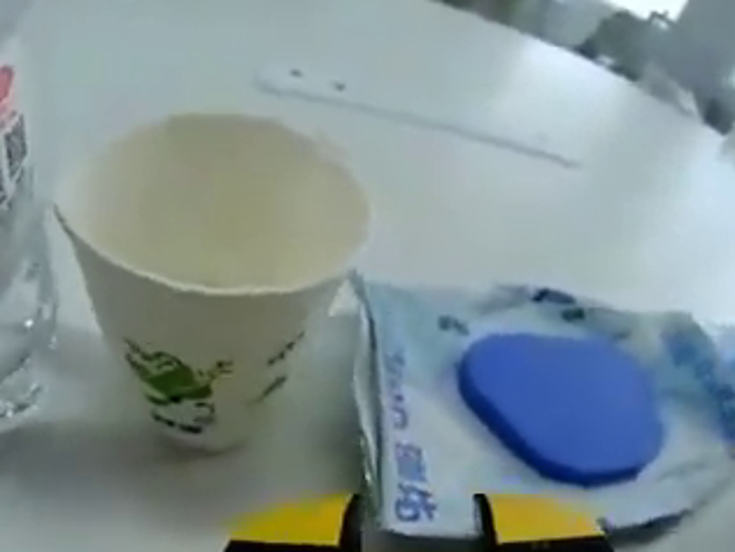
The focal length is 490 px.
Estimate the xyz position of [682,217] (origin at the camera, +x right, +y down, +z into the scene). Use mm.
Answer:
(326, -62, 435)

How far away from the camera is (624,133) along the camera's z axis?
585 millimetres

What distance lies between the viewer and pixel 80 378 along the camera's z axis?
14.5 centimetres

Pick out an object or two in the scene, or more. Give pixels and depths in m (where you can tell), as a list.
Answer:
- clear wipes pack (540, 422)
- paper cup (212, 271): 0.148 m

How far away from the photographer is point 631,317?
0.816ft

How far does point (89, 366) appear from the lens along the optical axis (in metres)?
0.149

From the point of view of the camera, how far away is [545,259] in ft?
0.927

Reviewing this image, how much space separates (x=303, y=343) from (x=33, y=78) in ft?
1.004

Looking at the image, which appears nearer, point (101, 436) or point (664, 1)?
point (101, 436)

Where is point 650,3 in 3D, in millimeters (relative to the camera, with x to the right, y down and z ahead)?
(1892, -1886, 2594)

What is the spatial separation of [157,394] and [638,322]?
0.244m

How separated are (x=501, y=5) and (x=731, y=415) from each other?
11.315ft

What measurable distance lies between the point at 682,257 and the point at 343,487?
0.363m

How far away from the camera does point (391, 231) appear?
25.5cm

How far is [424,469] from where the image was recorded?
149 millimetres

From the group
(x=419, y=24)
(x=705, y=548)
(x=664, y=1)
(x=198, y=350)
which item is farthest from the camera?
(x=664, y=1)

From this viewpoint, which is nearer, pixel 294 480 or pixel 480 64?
pixel 294 480

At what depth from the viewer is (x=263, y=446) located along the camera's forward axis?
0.151 metres
